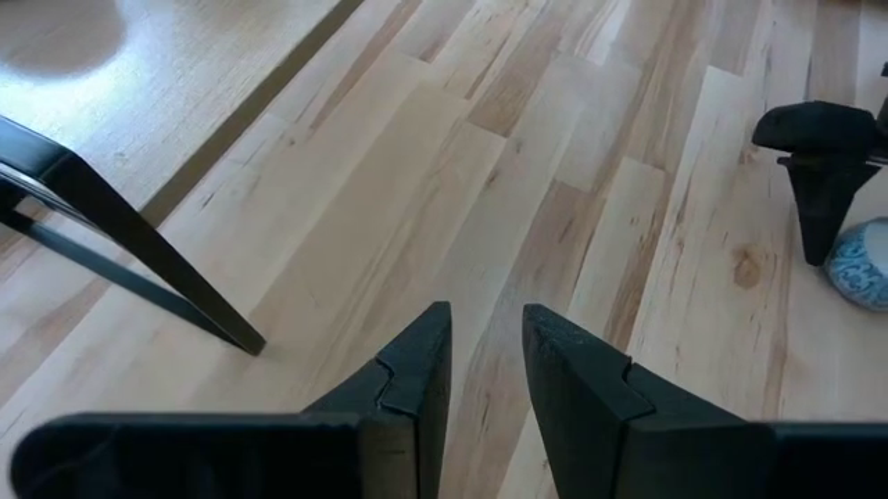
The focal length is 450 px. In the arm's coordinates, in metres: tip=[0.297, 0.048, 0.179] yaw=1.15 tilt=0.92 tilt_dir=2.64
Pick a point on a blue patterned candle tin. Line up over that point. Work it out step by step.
Blue patterned candle tin: at (855, 268)
Where the gripper would land: (435, 450)
Offset right in the image ≈ 0.278 m
Offset up in the image ≈ 0.110 m
Image right, in the arm's axes = (cos(yaw), sin(yaw)) = (cos(1.15), sin(1.15)) = (0.408, 0.913)
Image up, in the arm's axes = (-sin(yaw), cos(yaw)) = (-0.913, 0.408)
Move = offset right · image right + offset up · image up = 0.278 · (0.408, 0.913) + 0.110 · (-0.913, 0.408) = (0.013, 0.299) m
New position = tip + move = (0.297, 0.048) + (0.013, 0.299) = (0.310, 0.347) m
Length of the move = √(0.013² + 0.299²) = 0.299 m
Lined up to begin with (within 0.02 m)? 0.299 ≥ 0.02, so no
